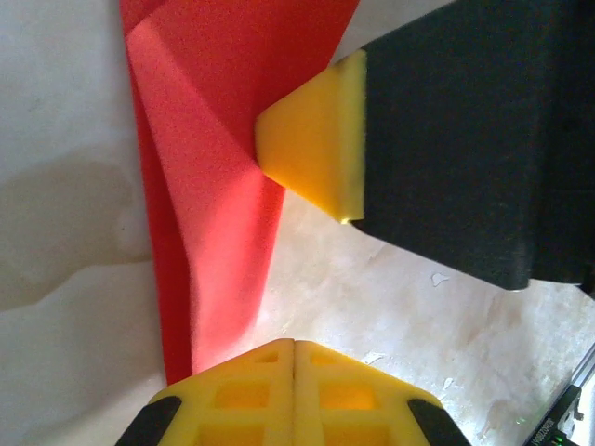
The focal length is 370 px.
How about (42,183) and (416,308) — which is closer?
(42,183)

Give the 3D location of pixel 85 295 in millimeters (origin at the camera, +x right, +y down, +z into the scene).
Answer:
(-46, 15, 81)

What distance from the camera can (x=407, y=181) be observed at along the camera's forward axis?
0.237 ft

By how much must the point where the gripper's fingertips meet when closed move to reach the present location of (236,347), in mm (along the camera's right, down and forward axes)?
(-17, 2, 15)

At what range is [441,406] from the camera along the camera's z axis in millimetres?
62

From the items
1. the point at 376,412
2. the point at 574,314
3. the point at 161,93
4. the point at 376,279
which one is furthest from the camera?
the point at 574,314

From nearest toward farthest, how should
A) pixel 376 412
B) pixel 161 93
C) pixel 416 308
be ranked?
pixel 376 412 < pixel 161 93 < pixel 416 308

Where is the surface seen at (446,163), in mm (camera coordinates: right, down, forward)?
(29, -12, 68)

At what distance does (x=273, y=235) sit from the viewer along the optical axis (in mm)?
109

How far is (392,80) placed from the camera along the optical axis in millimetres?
69

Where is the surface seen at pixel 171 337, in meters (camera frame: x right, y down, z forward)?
(-0.031, 0.029, 0.095)

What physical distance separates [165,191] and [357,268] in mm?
79

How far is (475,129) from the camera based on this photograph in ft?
0.21

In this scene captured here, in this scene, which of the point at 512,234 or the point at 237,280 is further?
the point at 237,280

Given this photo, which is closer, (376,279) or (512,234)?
(512,234)

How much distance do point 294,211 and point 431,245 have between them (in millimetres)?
49

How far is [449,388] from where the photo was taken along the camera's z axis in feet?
0.69

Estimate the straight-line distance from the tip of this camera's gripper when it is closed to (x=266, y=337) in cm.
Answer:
2.4

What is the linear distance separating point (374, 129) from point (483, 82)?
0.02 metres

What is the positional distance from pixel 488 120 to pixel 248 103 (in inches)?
2.27

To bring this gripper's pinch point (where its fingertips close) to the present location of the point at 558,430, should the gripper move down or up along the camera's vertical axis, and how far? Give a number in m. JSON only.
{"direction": "down", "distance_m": 0.171}

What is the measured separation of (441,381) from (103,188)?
0.648ft

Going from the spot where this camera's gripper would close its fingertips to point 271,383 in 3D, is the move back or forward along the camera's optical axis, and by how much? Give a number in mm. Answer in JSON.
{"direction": "back", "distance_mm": 24}

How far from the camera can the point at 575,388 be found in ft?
1.34

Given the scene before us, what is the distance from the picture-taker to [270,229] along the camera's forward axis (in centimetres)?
10.8

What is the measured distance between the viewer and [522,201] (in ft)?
0.21
